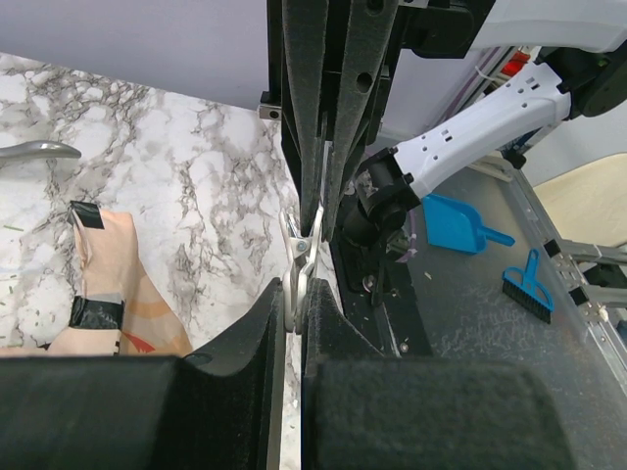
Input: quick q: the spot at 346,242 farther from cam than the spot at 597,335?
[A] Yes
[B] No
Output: B
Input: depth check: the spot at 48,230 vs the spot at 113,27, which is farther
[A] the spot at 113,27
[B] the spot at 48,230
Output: A
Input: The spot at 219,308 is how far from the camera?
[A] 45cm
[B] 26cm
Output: A
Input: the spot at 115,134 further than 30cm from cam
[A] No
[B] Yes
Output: B
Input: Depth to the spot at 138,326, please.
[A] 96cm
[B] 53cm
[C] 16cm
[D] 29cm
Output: D
